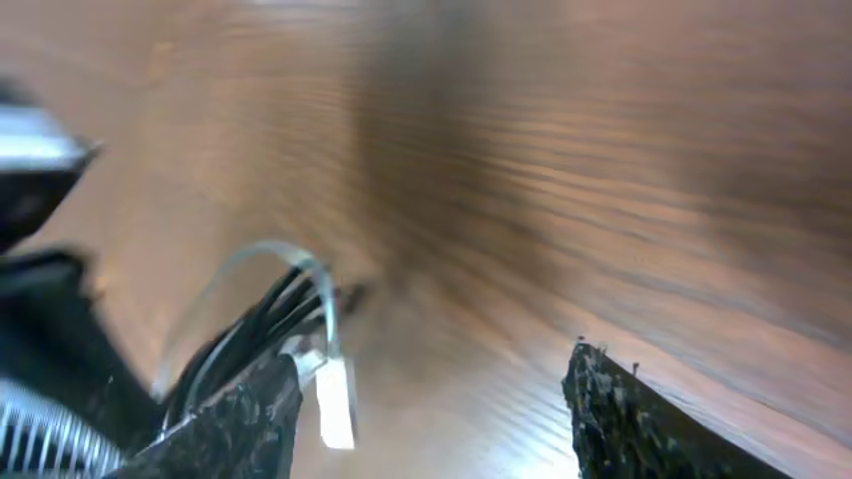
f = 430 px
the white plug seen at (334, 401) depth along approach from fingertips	13.8 cm
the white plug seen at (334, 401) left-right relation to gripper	left
